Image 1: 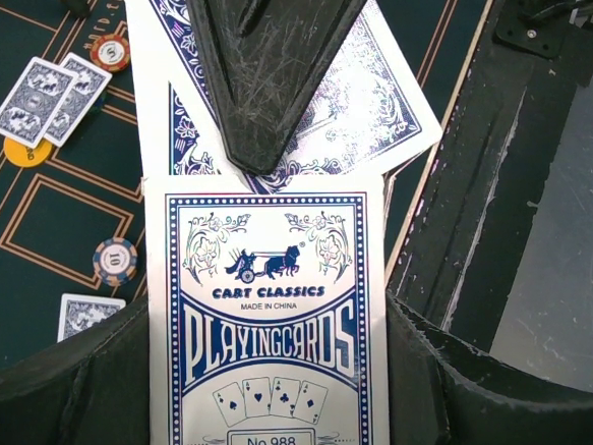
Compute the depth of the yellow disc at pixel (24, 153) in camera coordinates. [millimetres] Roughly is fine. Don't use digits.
four hundred twenty-nine millimetres
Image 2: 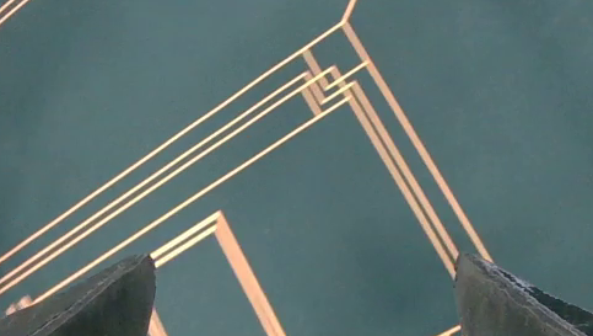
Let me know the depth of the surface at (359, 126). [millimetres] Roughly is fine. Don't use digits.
three hundred millimetres
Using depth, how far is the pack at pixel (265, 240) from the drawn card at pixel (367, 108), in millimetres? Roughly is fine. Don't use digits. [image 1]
forty-eight millimetres
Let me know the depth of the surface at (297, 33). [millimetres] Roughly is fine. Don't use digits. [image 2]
three hundred seventeen millimetres
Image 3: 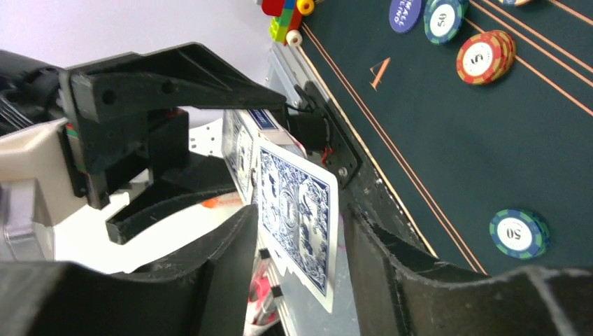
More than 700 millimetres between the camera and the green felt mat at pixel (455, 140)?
no
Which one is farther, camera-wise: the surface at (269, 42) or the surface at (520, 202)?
the surface at (269, 42)
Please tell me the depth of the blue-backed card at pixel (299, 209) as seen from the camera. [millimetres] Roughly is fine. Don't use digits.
one hundred forty-nine millimetres
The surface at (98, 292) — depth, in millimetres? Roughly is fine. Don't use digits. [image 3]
thirty-seven millimetres
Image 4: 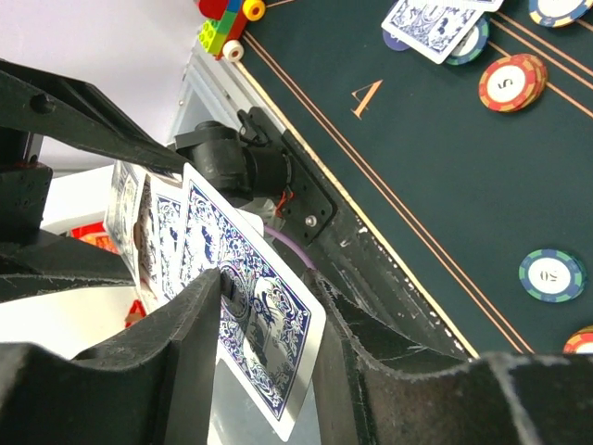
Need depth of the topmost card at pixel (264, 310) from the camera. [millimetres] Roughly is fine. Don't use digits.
one hundred twenty-six millimetres
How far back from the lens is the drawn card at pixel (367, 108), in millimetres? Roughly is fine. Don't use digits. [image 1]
one hundred twenty-seven millimetres
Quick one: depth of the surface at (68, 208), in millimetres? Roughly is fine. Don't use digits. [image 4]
three hundred ninety-six millimetres
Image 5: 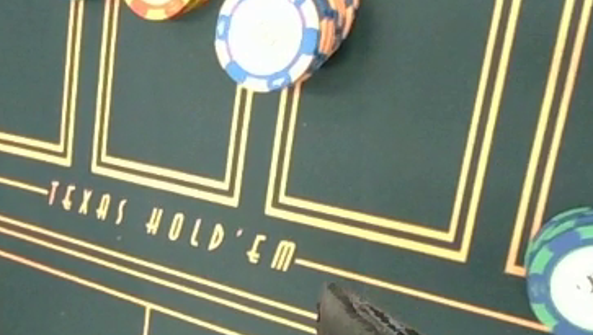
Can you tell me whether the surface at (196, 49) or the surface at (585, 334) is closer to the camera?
the surface at (585, 334)
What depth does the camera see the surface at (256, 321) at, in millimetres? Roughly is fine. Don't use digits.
two hundred ninety-nine millimetres
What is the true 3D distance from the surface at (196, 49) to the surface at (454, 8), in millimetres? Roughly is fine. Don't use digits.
one hundred two millimetres
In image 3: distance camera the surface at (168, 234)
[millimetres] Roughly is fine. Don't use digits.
eight hundred twenty-four millimetres
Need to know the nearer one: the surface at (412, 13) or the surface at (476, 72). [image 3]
the surface at (476, 72)
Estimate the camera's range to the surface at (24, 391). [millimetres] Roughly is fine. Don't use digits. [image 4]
thirty-one millimetres
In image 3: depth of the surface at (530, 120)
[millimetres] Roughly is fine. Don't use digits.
two hundred thirty-five millimetres
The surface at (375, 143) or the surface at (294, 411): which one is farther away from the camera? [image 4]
the surface at (375, 143)
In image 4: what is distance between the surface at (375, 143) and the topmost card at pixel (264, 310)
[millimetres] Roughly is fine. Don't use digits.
three hundred twenty-seven millimetres
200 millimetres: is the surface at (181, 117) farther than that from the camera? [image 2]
yes
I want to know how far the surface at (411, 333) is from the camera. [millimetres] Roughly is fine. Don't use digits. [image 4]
four hundred eight millimetres
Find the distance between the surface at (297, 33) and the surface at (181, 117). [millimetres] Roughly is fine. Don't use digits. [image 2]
eighty-eight millimetres
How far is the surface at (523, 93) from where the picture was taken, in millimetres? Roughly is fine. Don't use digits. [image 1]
four hundred fifty-six millimetres
